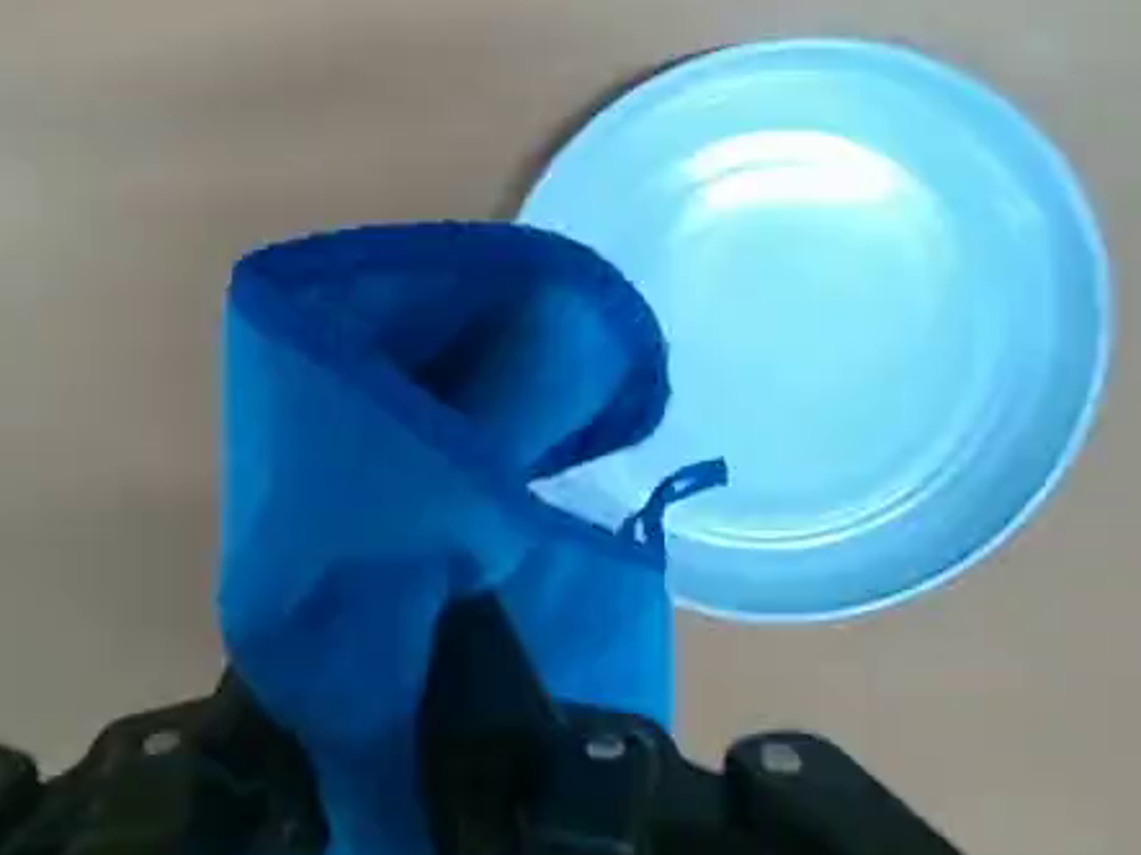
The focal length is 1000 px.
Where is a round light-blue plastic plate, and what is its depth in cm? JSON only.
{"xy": [864, 251], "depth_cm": 33.3}
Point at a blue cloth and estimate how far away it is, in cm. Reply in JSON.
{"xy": [372, 405], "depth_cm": 12.8}
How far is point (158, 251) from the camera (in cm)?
36.3
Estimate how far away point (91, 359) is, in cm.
37.6
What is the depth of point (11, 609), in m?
0.41
